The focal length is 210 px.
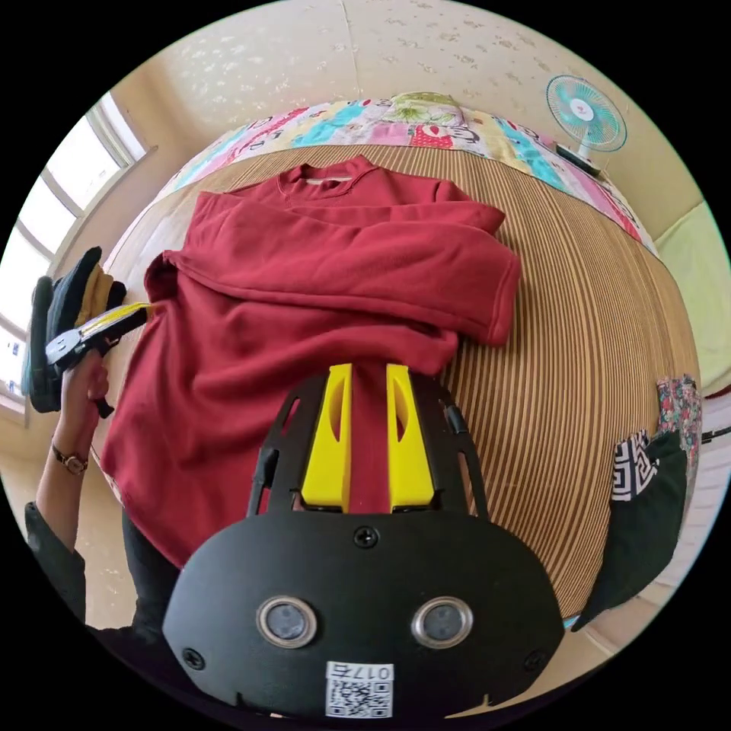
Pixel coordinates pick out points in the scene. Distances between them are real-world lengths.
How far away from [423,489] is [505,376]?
0.18m

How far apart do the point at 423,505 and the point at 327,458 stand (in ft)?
0.12

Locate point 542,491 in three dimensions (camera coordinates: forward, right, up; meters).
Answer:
(0.159, 0.186, -0.124)

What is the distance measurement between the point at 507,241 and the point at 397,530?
356 millimetres

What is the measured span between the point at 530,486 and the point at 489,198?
439 millimetres

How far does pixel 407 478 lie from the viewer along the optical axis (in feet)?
0.21

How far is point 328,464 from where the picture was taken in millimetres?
69

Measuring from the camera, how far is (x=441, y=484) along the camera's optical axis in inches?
2.46

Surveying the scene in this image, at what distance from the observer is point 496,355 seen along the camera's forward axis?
197 millimetres

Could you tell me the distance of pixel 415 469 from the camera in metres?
0.07

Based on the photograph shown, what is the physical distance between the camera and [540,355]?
0.624 feet

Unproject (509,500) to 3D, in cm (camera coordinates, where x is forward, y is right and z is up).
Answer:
(16.2, 14.1, -12.5)

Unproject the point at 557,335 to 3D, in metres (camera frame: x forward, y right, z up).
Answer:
(0.196, 0.233, 0.047)

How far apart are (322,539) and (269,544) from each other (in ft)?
0.05

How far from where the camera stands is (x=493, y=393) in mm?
187

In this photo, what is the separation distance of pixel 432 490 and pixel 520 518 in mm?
199

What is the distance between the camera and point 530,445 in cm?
16.9

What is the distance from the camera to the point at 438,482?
0.207ft
